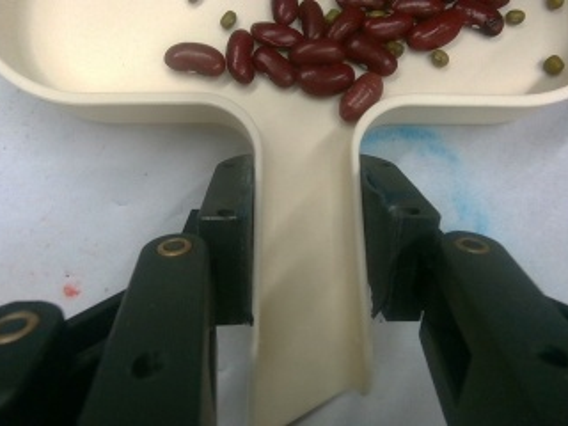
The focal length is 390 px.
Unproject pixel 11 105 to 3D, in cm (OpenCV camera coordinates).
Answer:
(-8.4, -3.3, 11.8)

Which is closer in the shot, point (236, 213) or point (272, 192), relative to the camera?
point (236, 213)

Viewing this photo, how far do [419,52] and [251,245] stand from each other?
7.7cm

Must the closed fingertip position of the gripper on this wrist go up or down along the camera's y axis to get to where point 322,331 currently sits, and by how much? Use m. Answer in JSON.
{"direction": "down", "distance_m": 0.035}

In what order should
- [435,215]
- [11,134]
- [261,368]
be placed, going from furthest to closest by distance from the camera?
[11,134], [261,368], [435,215]

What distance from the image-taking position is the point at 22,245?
0.111 meters

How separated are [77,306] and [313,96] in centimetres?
8.9

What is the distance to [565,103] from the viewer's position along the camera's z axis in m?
0.116

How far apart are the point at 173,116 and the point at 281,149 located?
0.100 ft

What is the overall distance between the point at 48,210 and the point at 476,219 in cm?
12.5

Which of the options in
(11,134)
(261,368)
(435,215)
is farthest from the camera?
(11,134)

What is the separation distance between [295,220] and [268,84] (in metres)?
0.040

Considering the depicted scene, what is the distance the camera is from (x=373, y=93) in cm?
10.5

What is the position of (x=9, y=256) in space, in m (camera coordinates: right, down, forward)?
(-0.079, 0.013, 0.110)

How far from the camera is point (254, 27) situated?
109 mm

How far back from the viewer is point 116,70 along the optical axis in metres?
0.111

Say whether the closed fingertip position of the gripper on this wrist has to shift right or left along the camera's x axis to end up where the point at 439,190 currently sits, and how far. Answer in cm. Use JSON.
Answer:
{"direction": "right", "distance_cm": 4.1}

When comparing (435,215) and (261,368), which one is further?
(261,368)

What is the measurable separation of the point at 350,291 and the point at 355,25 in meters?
0.074

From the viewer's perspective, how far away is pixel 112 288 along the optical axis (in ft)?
0.357

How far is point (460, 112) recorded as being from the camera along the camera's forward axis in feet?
0.327

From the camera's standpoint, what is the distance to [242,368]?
0.098 meters

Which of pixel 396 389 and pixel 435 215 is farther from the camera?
pixel 396 389

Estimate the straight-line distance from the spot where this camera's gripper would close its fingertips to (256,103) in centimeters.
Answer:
2.9

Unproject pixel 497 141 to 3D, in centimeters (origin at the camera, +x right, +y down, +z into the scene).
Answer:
(6.4, -2.1, 11.5)

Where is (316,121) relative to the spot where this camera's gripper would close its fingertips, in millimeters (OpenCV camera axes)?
(5, -21, 0)

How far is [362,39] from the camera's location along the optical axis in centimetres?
10.8
